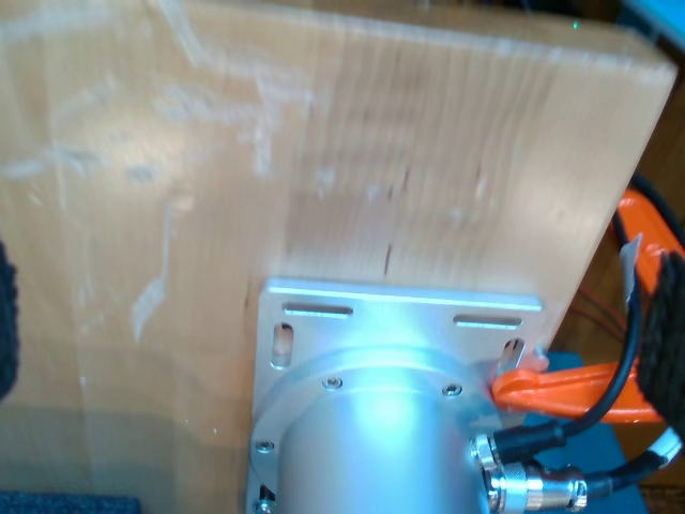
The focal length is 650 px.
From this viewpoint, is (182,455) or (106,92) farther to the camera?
(182,455)

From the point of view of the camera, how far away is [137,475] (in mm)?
356

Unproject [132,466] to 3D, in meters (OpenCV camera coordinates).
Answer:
(-0.116, 0.113, 0.351)

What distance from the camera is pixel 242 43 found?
0.221m

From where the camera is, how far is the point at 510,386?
305 mm

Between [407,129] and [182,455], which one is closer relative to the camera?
[407,129]

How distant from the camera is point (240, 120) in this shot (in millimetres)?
237

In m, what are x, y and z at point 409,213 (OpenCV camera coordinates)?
(0.024, -0.016, 0.261)

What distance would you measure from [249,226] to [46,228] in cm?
8.0

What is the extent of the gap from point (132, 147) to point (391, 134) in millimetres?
95

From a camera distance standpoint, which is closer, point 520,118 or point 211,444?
point 520,118

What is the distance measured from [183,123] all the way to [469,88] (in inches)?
4.06

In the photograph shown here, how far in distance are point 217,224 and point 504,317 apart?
0.130 m

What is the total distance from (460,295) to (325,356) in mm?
67

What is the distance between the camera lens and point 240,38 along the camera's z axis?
0.721ft

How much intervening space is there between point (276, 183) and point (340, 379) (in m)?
0.098

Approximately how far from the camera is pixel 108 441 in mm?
338

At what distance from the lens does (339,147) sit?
0.800 ft

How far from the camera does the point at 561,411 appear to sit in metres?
0.302

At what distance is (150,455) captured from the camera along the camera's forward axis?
34.6cm

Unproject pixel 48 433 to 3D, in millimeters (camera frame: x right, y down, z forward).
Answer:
(-153, 90, 332)
